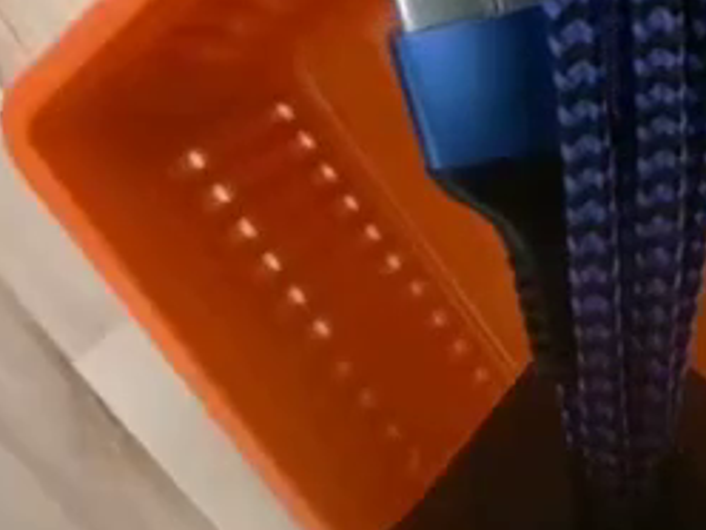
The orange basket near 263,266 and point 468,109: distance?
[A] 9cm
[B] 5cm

A

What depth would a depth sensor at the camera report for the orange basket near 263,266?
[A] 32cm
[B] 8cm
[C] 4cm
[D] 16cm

D

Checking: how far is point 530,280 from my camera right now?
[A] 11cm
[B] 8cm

B

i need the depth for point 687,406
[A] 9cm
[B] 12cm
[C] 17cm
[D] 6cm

A

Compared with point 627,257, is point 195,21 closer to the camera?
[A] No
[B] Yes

A

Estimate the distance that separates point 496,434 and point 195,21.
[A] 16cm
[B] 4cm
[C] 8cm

C

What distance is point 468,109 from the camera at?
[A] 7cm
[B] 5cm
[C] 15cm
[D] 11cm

A

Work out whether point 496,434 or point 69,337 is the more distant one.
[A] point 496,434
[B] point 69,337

B

